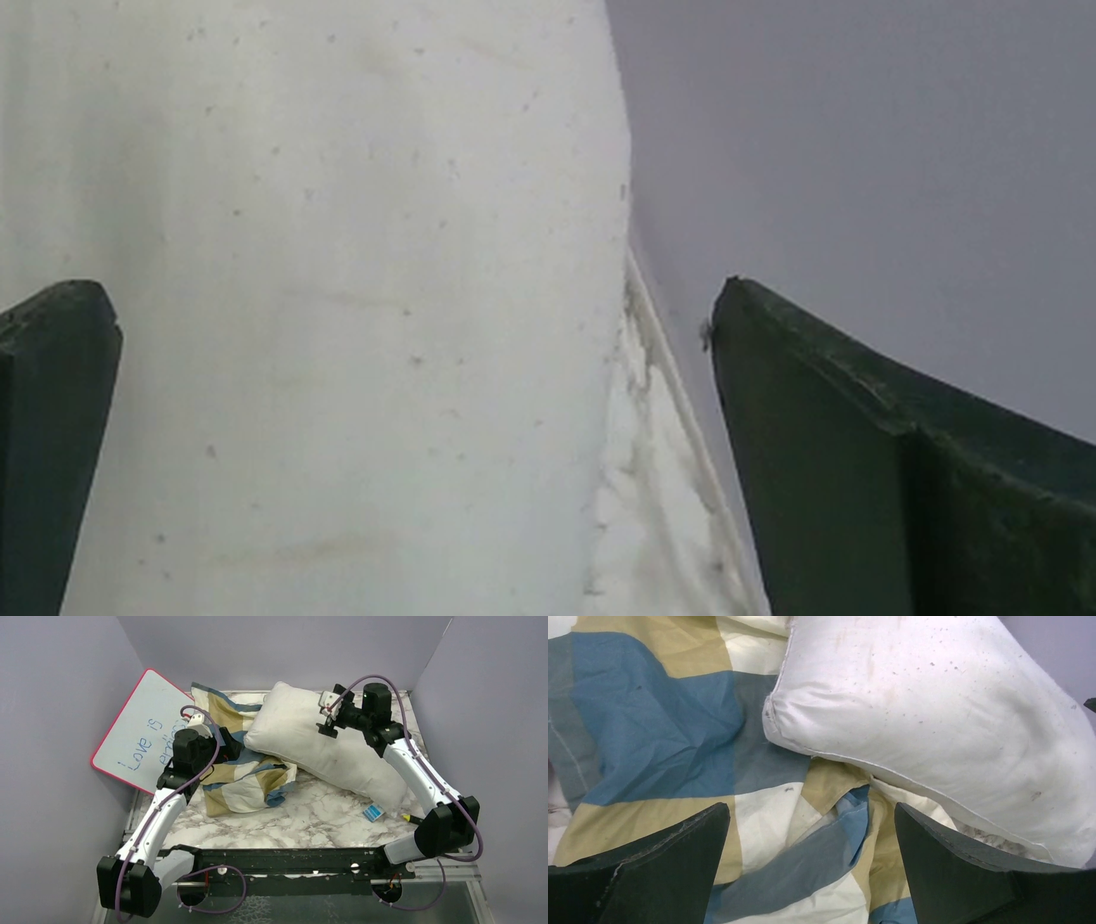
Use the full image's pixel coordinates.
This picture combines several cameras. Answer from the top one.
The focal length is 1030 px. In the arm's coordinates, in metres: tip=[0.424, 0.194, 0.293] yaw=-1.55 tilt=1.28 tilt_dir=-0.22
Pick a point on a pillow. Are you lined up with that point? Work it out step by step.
Pillow: at (147, 214)
Where the gripper would land if lowered vertically: (147, 377)
Offset right in the image ~ -0.003 m
Offset up in the image ~ 0.036 m
Image right, in the arm's axes = (cos(yaw), sin(yaw)) = (cos(-1.55), sin(-1.55)) = (0.021, -1.000)
Image up, in the arm's axes = (-sin(yaw), cos(yaw)) = (1.000, 0.021)
Move = offset right * image right + offset up * image up = -0.003 * (0.021, -1.000) + 0.036 * (1.000, 0.021) = (0.036, 0.004) m
Target = tip + move = (0.424, 0.194) + (0.036, 0.004) = (0.460, 0.198) m
Distance to move = sqrt(0.036**2 + 0.004**2) = 0.036 m
Lined up (within 0.02 m)? 0.036 >= 0.02, so no
